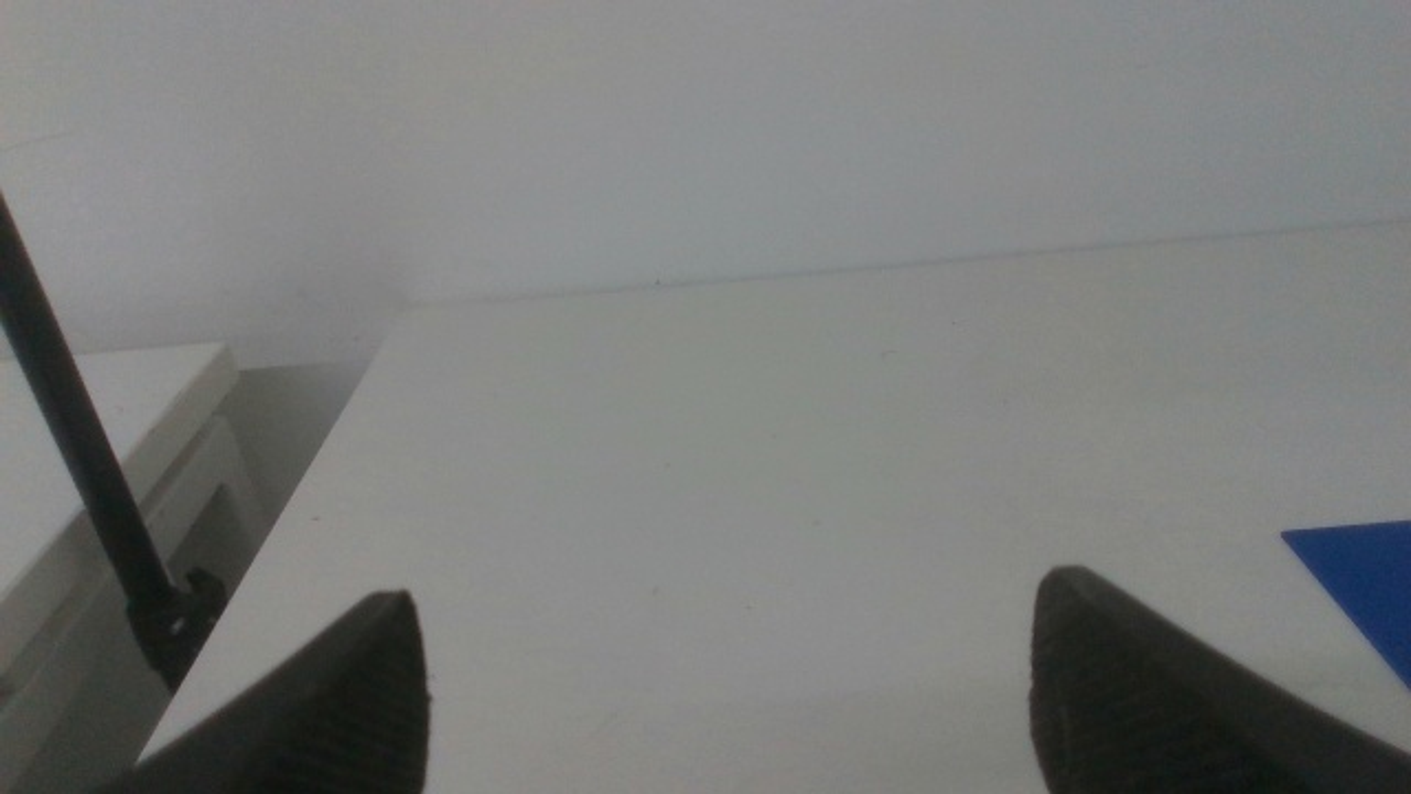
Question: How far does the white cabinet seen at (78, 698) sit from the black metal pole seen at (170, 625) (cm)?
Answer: Close to 6.5 cm.

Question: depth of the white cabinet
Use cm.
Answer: Approximately 45.4 cm.

